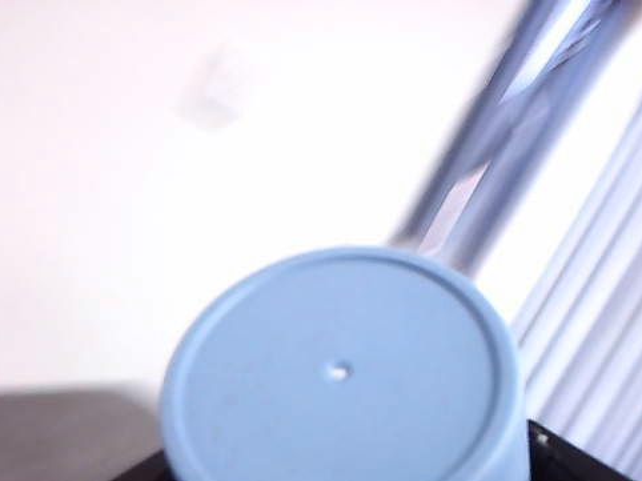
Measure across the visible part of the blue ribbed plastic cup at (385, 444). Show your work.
Physical size ≈ 5.4 cm
Edge pixels: (167, 453), (525, 439)
Size in pixels = √((525 − 167)² + (453 − 439)²) = 358 px
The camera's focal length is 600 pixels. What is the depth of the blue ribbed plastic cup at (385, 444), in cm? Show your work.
Depth = focal length × physical size / size in pixels = 600 × 5.4 / 358 = 9.1 cm
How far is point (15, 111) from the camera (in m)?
0.65
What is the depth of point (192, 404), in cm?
9.5
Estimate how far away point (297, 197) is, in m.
1.14
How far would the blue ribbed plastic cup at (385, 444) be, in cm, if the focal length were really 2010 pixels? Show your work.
Depth = focal length × physical size / size in pixels = 2010 × 5.4 / 358 = 30.3 cm
